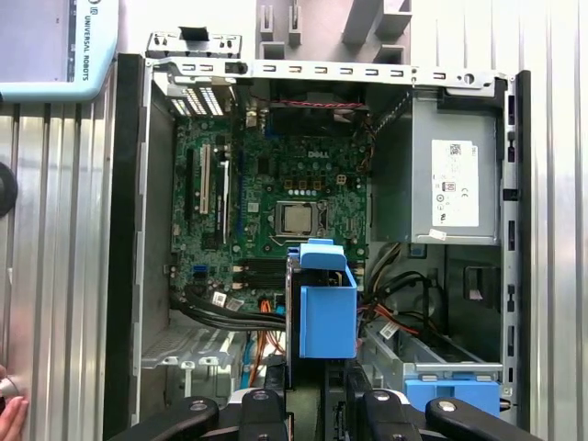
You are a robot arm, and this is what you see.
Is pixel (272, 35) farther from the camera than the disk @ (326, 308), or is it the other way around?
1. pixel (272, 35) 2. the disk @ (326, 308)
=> 1.
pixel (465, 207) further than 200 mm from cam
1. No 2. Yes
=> 2.
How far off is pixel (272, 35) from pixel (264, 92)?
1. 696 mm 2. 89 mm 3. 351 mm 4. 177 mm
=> 4.
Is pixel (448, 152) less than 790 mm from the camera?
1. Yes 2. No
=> 1.
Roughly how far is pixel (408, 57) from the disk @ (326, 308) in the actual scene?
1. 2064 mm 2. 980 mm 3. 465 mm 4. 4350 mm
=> 3.
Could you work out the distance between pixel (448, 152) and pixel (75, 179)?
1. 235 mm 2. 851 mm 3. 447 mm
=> 3.
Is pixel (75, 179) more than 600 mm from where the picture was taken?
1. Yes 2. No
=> 2.
